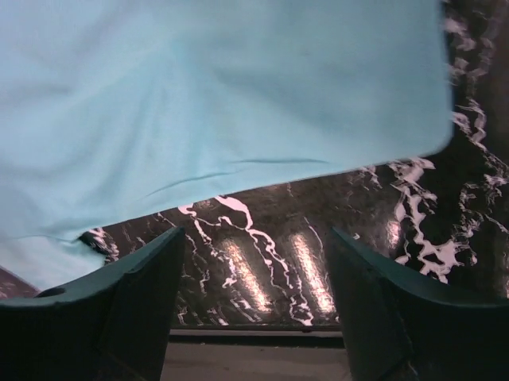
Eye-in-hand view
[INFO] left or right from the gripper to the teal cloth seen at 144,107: Left
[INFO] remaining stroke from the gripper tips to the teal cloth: 0.111 m
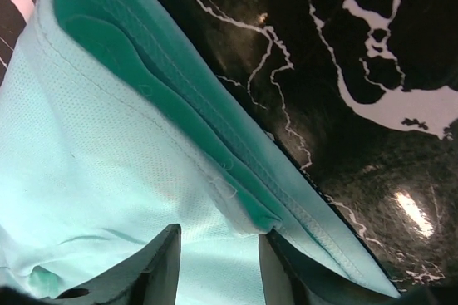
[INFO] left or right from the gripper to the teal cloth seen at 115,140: Left
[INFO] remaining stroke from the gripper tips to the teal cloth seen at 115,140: 0.019 m
